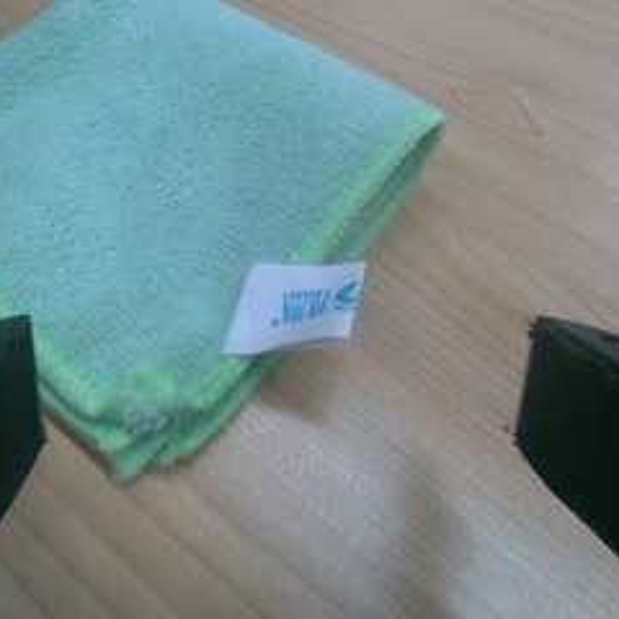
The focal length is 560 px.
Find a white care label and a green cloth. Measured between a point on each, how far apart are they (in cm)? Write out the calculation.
White care label: at (300, 300), depth ≈ 12.4 cm
Green cloth: at (156, 148), depth ≈ 15.2 cm
Offset in the image plane ≈ 5.5 cm
Depth offset = 15.2 - 12.4 = 2.8 cm
Distance = √(offset in the image plane² + depth offset²) = √(5.5² + 2.8²) = 6.2 cm
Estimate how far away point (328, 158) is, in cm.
14.1
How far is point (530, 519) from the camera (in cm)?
12.2
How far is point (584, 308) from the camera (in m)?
0.146
